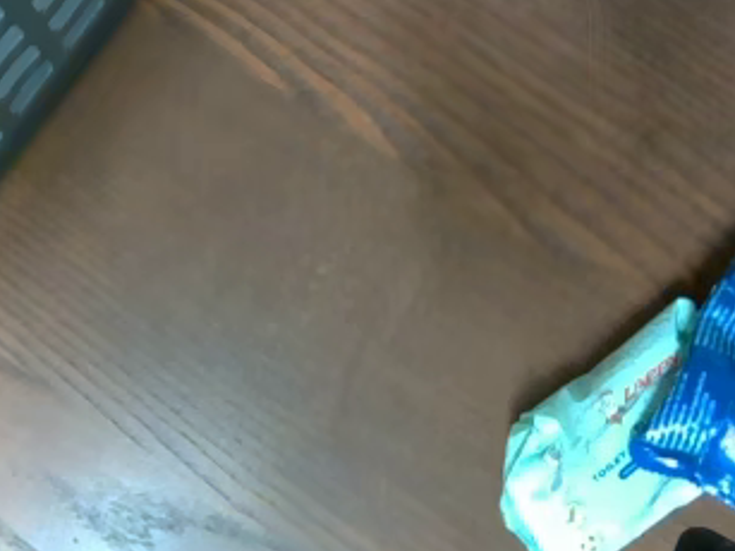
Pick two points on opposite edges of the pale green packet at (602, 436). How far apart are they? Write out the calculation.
Actual size ≈ 6.5 cm
Edge pixels: (564, 388), (664, 513)
Apparent size = √((664 - 564)² + (513 - 388)²) = 160 px
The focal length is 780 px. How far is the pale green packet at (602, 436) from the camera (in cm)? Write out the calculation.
Distance from the camera = focal length × actual size / apparent size = 780 × 6.5 / 160 = 31.7 cm
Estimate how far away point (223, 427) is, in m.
0.37
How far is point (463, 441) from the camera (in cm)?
36.3
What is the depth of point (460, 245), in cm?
36.9
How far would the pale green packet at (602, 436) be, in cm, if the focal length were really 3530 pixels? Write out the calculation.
Distance from the camera = focal length × actual size / apparent size = 3530 × 6.5 / 160 = 143.4 cm
